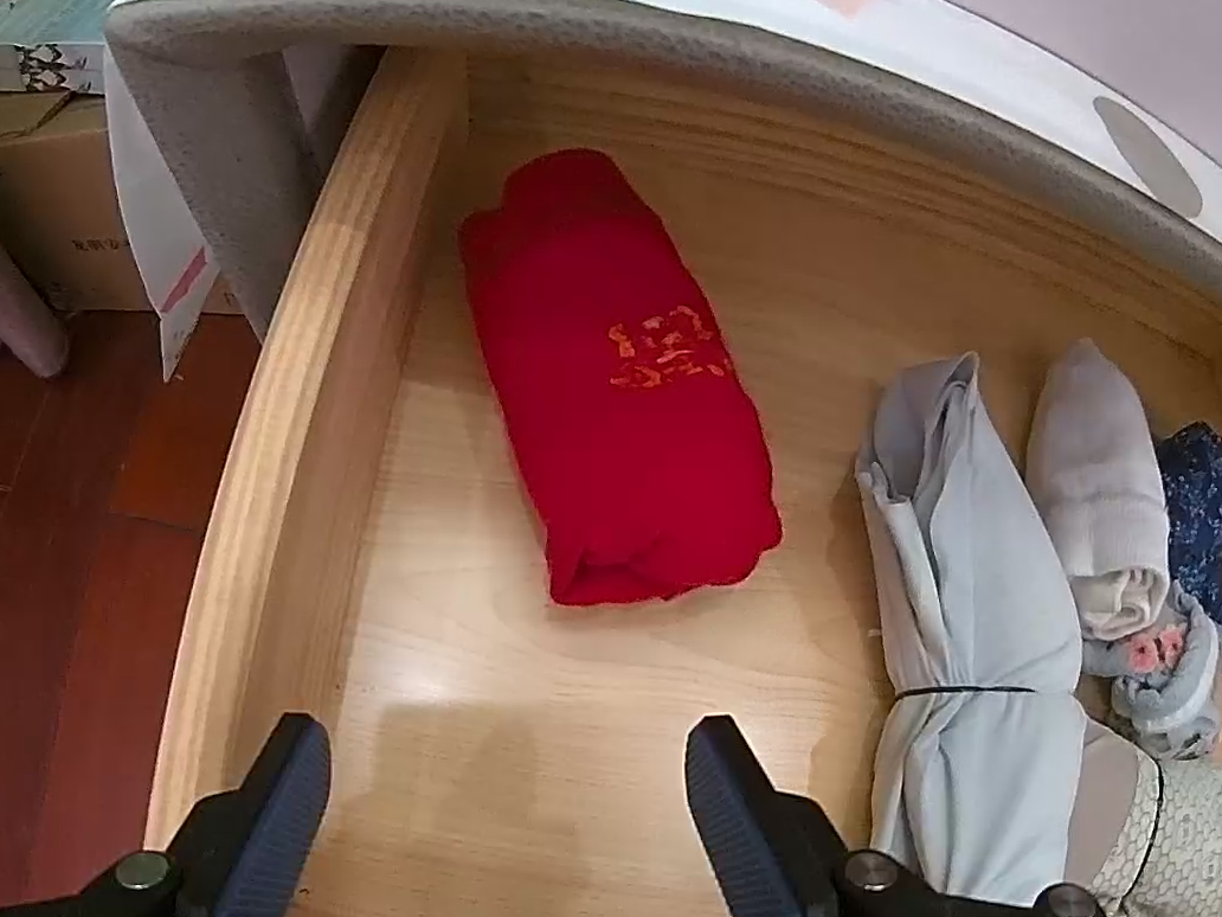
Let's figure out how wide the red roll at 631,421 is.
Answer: About 0.061 m across.
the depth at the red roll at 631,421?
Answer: 0.172 m.
